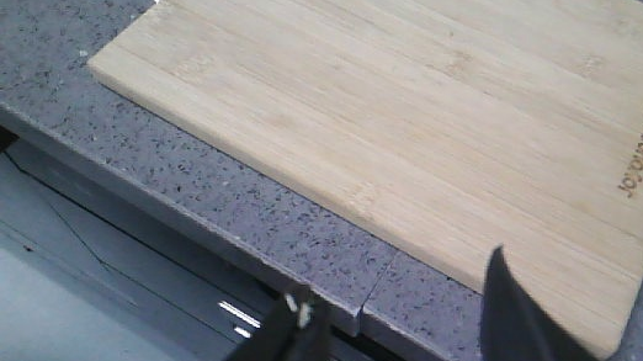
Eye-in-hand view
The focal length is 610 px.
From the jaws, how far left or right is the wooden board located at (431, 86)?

right: 2.0cm

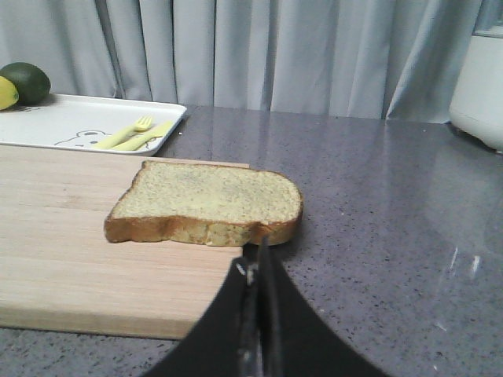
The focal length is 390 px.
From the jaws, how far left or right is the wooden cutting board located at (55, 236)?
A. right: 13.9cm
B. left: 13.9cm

B. left: 13.9cm

